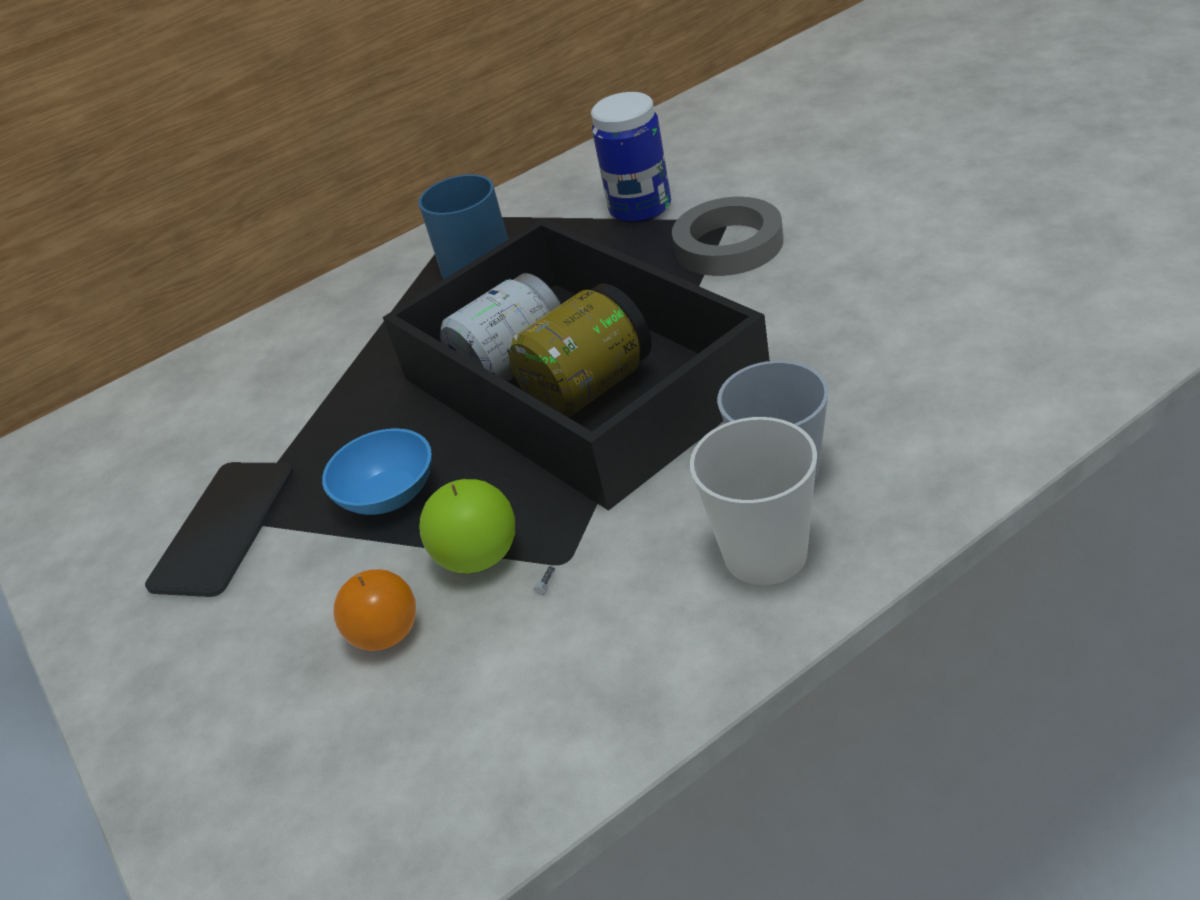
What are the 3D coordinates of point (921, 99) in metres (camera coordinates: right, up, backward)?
(0.380, 0.414, -1.372)

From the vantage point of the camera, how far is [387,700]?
0.844 meters

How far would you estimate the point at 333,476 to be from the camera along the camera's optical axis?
3.308 ft

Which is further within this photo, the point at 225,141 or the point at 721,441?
the point at 225,141

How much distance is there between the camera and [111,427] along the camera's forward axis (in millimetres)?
1174

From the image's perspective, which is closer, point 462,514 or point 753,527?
point 753,527

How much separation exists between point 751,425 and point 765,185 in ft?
1.721

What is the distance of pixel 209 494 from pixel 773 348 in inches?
20.85

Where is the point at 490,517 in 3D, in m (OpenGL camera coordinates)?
(-0.083, -0.051, -0.884)

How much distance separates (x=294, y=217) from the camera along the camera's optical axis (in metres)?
1.479

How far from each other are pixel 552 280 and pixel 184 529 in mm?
441

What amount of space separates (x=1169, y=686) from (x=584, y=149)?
1.135 m

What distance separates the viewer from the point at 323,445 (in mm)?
1084

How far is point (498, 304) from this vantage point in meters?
1.058

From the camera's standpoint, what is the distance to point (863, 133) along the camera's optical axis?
1.337 metres

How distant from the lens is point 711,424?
3.261ft

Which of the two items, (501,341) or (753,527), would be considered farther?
(501,341)
